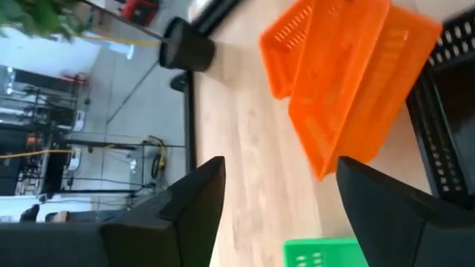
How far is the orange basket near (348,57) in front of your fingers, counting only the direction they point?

Still 17 centimeters.

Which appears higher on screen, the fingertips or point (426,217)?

The fingertips are higher in the photo.

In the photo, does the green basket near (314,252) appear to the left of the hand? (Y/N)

N.

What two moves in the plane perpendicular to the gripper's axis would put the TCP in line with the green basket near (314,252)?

In the tool frame, pointing the fingers straight at the green basket near (314,252) calls for a shift of 6 centimeters to the right and 19 centimeters down.

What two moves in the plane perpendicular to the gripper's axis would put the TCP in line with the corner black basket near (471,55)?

Just 19 centimeters to the right and 3 centimeters up.

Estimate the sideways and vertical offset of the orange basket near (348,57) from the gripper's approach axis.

The sideways and vertical offset from the gripper's axis to the orange basket near (348,57) is 8 centimeters to the right and 3 centimeters up.

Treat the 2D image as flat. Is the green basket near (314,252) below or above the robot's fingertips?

In the 2D image, the green basket near (314,252) is below the robot's fingertips.

